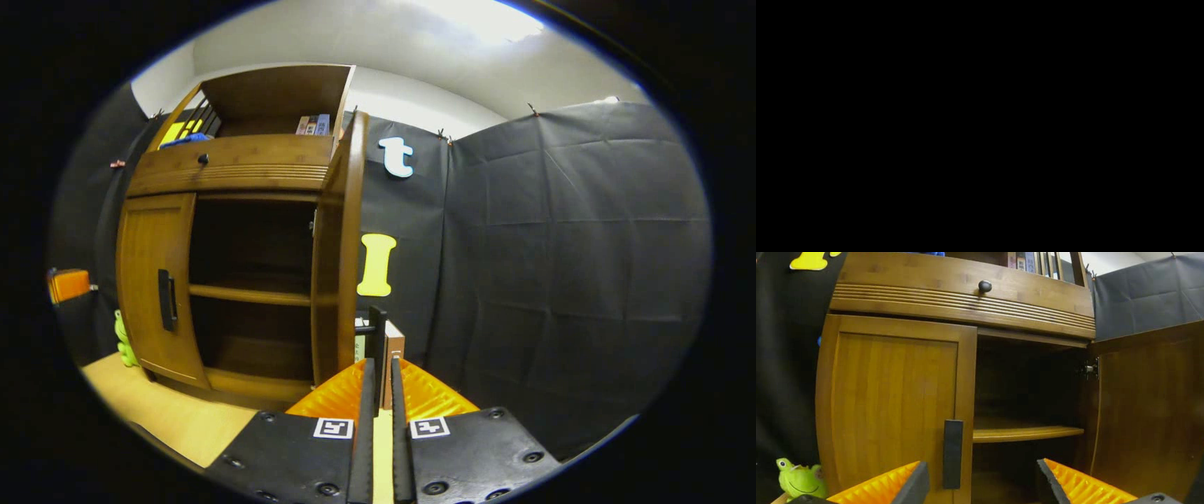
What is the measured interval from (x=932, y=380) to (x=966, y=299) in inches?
7.06

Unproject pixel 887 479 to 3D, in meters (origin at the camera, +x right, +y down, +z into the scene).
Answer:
(-0.055, 0.072, 0.118)

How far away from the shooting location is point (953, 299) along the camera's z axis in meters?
0.386

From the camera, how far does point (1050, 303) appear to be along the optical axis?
443 millimetres

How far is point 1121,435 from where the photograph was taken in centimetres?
38.2

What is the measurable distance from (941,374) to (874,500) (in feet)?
0.957

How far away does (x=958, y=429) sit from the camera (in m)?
0.360

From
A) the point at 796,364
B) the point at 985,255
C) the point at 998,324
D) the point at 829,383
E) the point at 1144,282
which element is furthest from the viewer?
the point at 1144,282

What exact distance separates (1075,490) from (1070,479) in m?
0.015

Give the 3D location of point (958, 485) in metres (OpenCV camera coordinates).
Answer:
(-0.036, 0.217, 0.363)

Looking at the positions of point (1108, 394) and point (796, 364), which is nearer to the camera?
point (1108, 394)

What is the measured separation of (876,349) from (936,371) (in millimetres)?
110

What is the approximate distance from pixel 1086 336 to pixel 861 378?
463mm

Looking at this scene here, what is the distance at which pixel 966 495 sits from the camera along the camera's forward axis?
38.0cm

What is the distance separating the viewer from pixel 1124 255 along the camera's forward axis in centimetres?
195.3

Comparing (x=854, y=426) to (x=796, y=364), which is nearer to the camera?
(x=854, y=426)

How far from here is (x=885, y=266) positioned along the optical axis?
35.6 cm

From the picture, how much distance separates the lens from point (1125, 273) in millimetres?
1075

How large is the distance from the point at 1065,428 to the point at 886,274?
0.541 metres

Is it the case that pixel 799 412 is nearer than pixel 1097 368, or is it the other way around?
pixel 1097 368

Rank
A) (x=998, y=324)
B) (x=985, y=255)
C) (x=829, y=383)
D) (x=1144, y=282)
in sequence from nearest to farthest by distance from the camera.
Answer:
(x=829, y=383) < (x=998, y=324) < (x=985, y=255) < (x=1144, y=282)

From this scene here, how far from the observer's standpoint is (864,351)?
0.341m

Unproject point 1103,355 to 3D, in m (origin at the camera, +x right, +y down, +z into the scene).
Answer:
(0.267, -0.051, 0.439)
